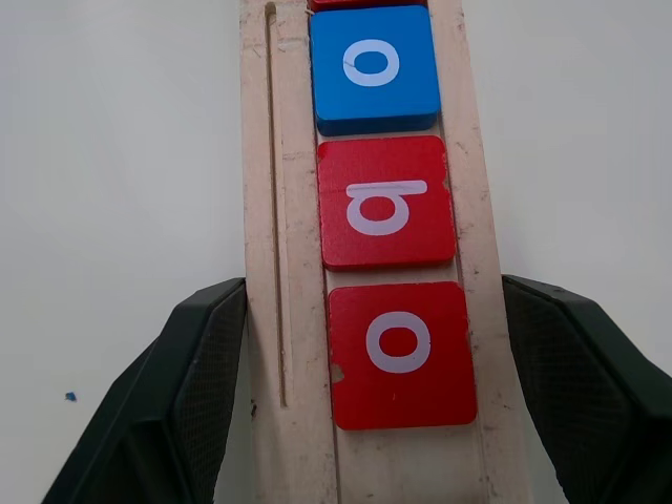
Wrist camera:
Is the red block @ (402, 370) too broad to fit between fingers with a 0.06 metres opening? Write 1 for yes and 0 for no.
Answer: 0
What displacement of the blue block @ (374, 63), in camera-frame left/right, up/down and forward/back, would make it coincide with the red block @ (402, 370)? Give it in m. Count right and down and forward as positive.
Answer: (0.004, 0.071, -0.016)
